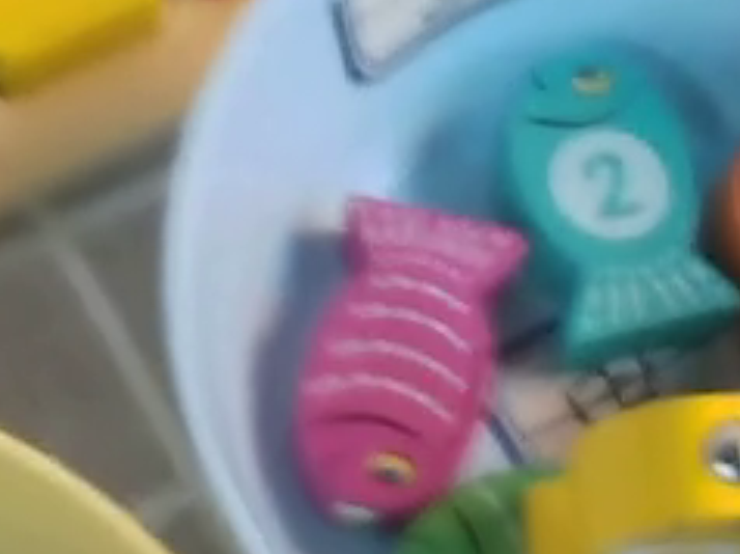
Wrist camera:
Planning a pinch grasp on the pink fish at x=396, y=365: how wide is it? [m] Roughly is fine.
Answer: 0.02 m
